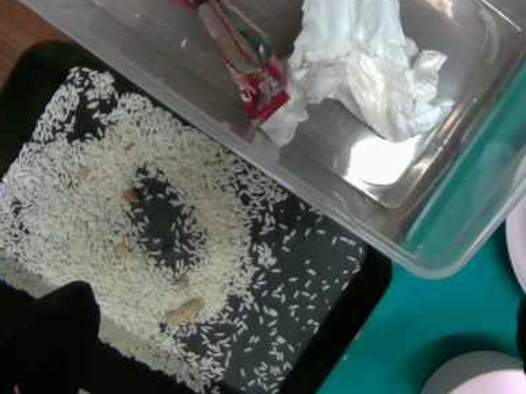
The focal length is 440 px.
How should I move — left/right, up/down — so the gripper aims at the napkin near (358,42), in millimeters? Answer: 28 to the right, 15 up
how far left-right is the black tray near (323,299) relative to the hand
In millimeters, please. Answer: 9 to the right
Is the napkin near (358,42) still farther away than 100 mm along the line the tool tip is pointing? Answer: yep
Forward gap along the gripper's axis between gripper tips and the black tray near (323,299), in millimeters? Number only. Answer: 170
